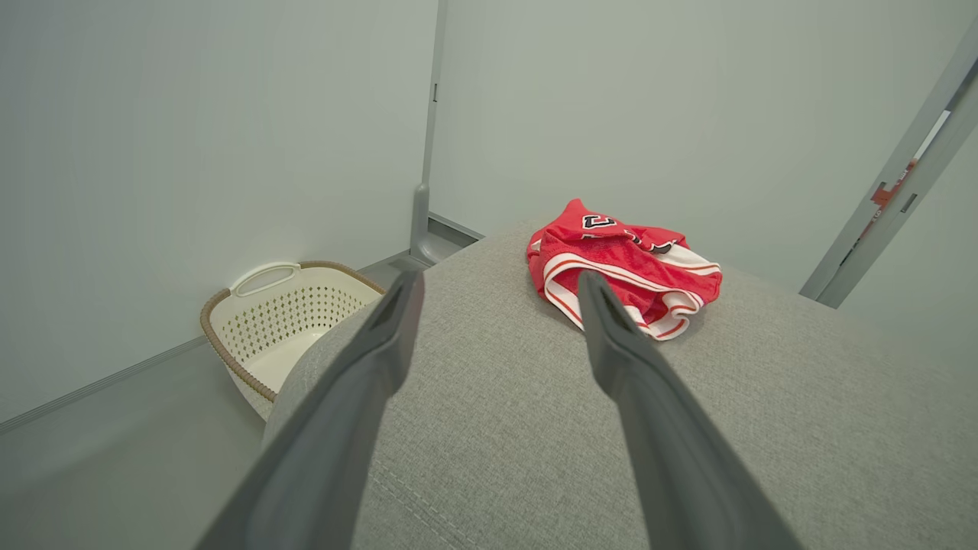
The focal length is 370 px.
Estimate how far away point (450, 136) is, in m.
1.030
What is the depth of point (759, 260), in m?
0.753
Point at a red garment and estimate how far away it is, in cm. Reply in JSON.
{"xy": [663, 281], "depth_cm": 33.7}
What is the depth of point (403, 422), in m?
0.233
